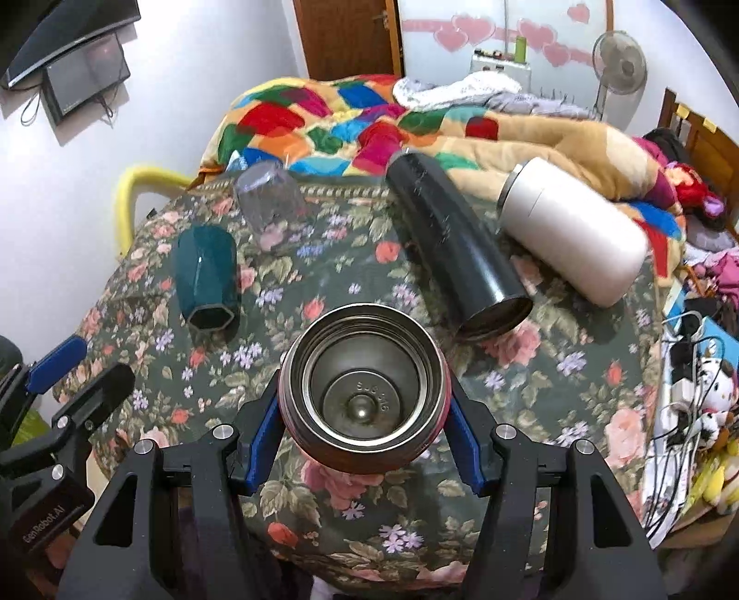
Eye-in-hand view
### From this vantage point, how far off is point (229,95)? Use mm. Digits only.
1295

### Looking at this photo, would you say point (285,236) is nearer to the camera than point (415,132)? (yes/no)
yes

### How far off is point (199,128) from whoever took this picture? Use mm. Digits only.
1164

### How far back from the lens is point (530,123)? Use mm. Digits only.
450

### Estimate how far from the lens point (379,545) is. Use mm. Digits only.
133

### Now find how far point (446,515) is from point (199,128). Use mm. Digits only.
1778

### How far is point (446,515) from me, looking through this camera? Use mm. Digits only.
138

### What's the length of the vector from point (530,123) to point (285,236)? Use mm. Digits only.
581

